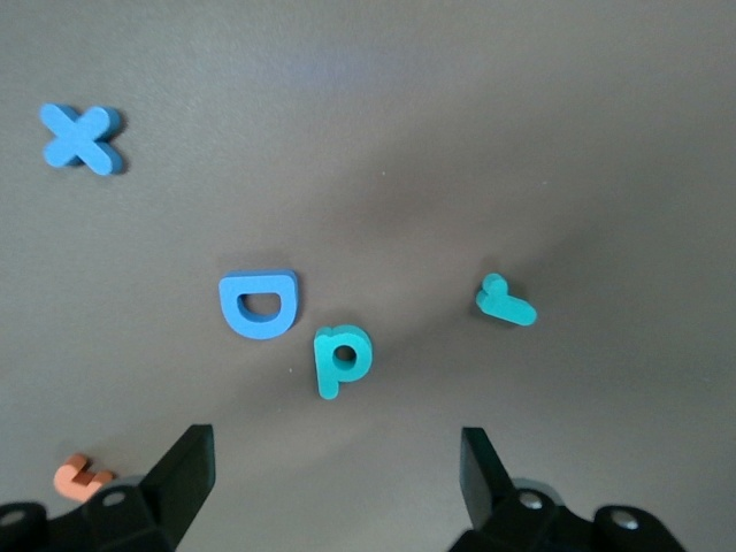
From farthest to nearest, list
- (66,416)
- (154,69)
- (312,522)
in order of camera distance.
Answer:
(312,522), (66,416), (154,69)

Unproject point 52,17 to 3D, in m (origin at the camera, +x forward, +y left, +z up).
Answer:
(0.157, 0.113, 0.093)

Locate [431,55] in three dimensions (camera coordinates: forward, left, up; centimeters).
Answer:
(16.5, -2.3, 8.3)

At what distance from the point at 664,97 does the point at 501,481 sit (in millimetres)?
158

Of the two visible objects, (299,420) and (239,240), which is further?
(299,420)

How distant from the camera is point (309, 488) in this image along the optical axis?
22.2 centimetres

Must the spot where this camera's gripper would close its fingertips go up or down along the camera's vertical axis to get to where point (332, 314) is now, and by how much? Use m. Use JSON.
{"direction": "up", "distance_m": 0.044}

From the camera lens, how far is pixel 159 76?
0.538 feet

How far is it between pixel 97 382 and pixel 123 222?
77 mm

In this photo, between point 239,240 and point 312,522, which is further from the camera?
point 312,522

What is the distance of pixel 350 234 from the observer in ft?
0.605

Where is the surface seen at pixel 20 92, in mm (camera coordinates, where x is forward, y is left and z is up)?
(164, 130, 69)

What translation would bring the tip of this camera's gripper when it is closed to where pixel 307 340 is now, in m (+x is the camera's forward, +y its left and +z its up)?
(0.034, 0.017, 0.032)

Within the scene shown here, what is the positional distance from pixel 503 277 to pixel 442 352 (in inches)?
1.70

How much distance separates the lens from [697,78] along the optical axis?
171 mm

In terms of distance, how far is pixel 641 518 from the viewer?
96 mm

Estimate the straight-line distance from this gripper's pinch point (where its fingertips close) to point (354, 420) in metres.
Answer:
0.048

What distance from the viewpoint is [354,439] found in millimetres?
214

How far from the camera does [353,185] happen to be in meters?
0.179

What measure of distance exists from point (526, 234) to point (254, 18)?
5.27 inches

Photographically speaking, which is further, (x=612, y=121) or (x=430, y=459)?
(x=430, y=459)

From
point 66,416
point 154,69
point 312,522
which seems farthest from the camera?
point 312,522

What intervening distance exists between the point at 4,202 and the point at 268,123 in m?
0.111

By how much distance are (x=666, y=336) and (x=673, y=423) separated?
4.9 centimetres

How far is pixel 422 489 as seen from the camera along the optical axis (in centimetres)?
22.4

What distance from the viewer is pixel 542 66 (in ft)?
0.549

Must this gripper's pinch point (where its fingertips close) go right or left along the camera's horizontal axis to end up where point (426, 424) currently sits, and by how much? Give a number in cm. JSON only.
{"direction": "right", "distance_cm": 3.7}
